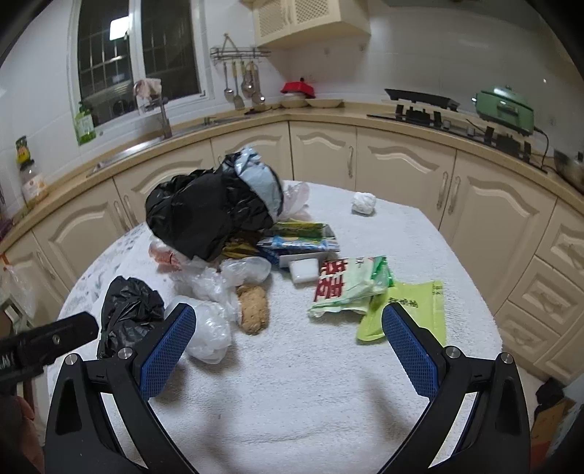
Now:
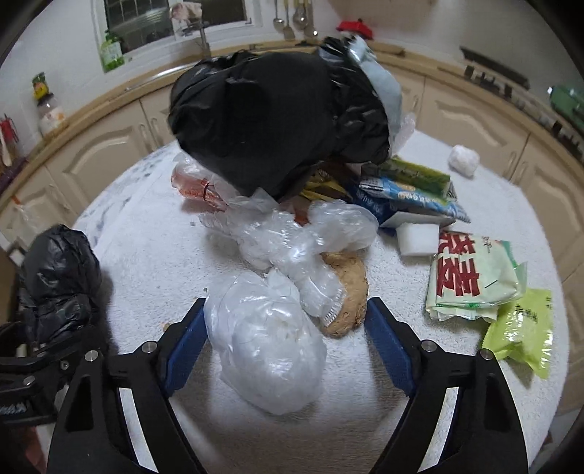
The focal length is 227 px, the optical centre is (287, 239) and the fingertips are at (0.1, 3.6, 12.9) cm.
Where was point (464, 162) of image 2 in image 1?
[360, 205]
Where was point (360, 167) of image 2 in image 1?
[262, 232]
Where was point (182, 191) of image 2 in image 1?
[156, 259]
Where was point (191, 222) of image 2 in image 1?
[163, 279]
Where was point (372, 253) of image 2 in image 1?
[274, 285]
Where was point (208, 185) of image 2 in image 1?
[172, 254]
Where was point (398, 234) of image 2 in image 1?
[290, 270]
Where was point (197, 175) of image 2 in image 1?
[165, 249]
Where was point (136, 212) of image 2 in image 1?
[125, 275]
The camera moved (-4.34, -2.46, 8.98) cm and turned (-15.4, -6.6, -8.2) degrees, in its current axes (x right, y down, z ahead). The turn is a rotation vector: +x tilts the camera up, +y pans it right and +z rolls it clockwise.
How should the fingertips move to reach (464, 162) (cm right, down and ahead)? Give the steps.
Same point in image 1: (360, 205)
Lens distortion: too large to triangulate
Depth ≈ 17.9 cm
Right of the camera ≈ 19.2 cm
Down from the camera ≈ -8.4 cm
Offset = (right, down, depth) - fingertips = (19.2, -8.4, 17.9) - (0.1, 3.6, 12.9) = (19.1, -12.0, 5.0) cm
If I closed now, would that point be between the fingertips? no
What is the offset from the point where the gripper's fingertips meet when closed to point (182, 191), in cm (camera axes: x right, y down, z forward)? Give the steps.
Same point in image 1: (156, 259)
Lens distortion: too large to triangulate
Depth ≈ 15.9 cm
Right of the camera ≈ -8.1 cm
Down from the camera ≈ -3.8 cm
Offset = (right, down, depth) - fingertips = (-8.1, -3.8, 15.9) - (0.1, 3.6, 12.9) = (-8.2, -7.4, 3.0) cm
If I closed now, would that point be between the fingertips? no
